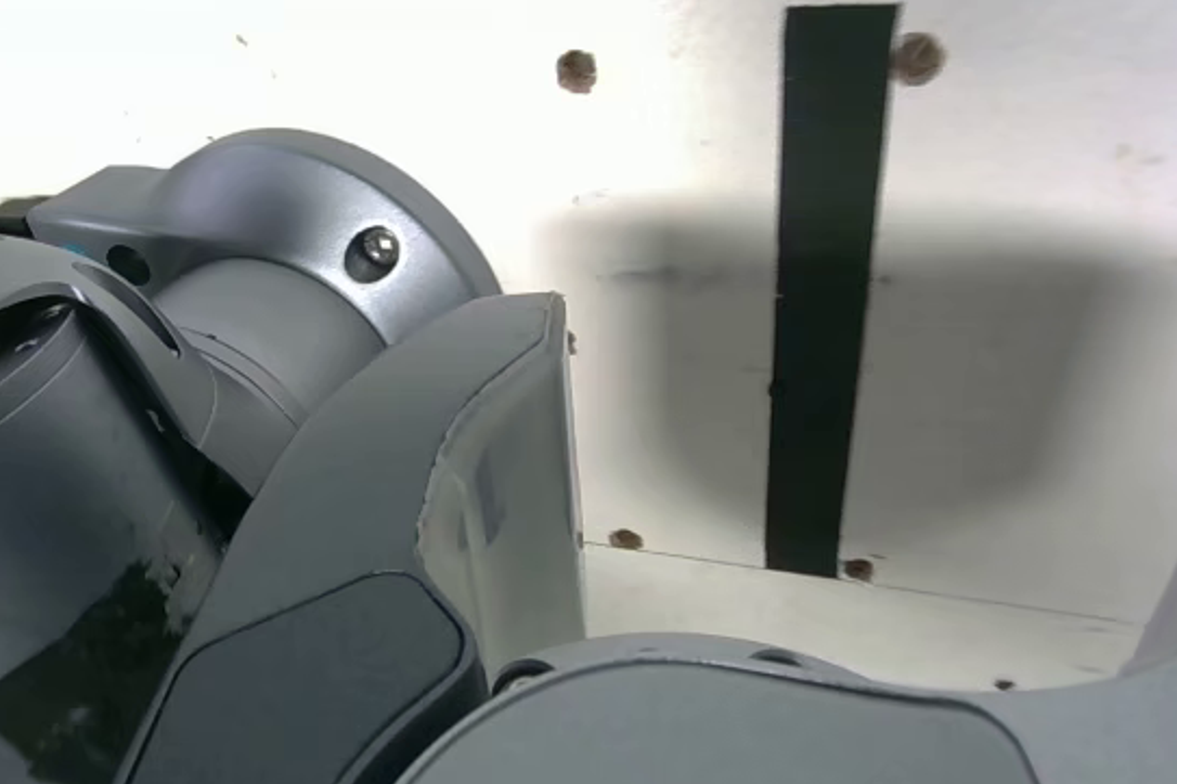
Prompt: How far away does the black bar seen at (826, 269) sit from the point where this was shot, in centimetres?
Response: About 18.2 centimeters

Prompt: How wide does the black bar seen at (826, 269) measure, in centimetres?
Response: About 2.0 centimeters

